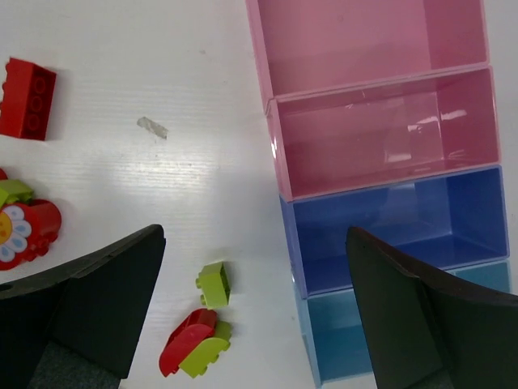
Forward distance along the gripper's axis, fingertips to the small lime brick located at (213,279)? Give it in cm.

3.9

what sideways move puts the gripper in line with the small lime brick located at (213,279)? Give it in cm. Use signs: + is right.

-4.1

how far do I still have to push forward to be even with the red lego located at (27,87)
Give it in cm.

14.8

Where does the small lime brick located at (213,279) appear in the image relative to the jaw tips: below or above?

below

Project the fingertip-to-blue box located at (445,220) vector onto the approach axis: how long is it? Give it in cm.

9.9

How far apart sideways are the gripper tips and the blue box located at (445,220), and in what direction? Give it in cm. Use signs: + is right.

18.3

